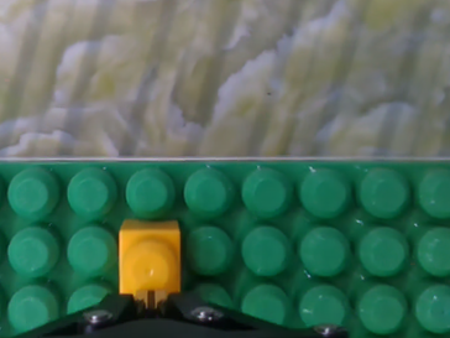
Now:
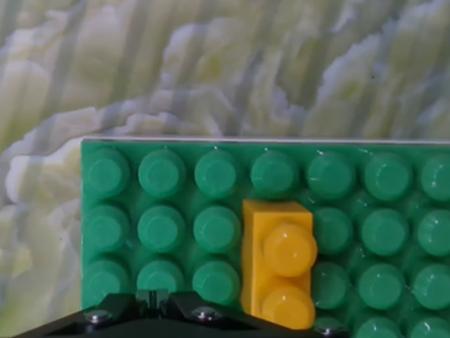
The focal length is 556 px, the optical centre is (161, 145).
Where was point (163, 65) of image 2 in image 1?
[56, 82]
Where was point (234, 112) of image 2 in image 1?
[129, 129]
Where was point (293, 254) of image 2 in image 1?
[150, 272]
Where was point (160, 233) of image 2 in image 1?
[30, 256]
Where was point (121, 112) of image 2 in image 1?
[14, 130]
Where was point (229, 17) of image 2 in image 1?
[122, 35]
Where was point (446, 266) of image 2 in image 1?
[335, 287]
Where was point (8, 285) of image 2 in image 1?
out of view
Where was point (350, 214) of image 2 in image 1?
[232, 233]
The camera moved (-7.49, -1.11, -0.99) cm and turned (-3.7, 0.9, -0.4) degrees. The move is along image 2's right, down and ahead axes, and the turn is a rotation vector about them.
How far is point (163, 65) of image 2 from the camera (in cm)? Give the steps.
Same point in image 1: (56, 82)
Lens distortion: small
With the camera's turn undone = (56, 82) rotated by (3.7, -0.9, 0.4) degrees = (46, 44)
Disparity in x = 46 - 163 = -117 px
Pixels from centre = 46 - 161 = -115 px
Depth = (focal length * move right - pixels from centre * move ahead) / disparity = (556 * (-7.49) - (-115) * (-0.99)) / (-117) = (-4164.44 - 113.85) / (-117) = -4278.29 / (-117) = 36.6 cm
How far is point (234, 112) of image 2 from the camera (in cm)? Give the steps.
Same point in image 1: (129, 129)
Lens distortion: small
With the camera's turn undone = (129, 129) rotated by (3.7, -0.9, 0.4) degrees = (120, 93)
Disparity in x = 120 - 234 = -114 px
Pixels from centre = 120 - 161 = -41 px
Depth = (focal length * move right - pixels from centre * move ahead) / disparity = (556 * (-7.49) - (-41) * (-0.99)) / (-114) = (-4164.44 - 40.59) / (-114) = -4205.03 / (-114) = 36.9 cm
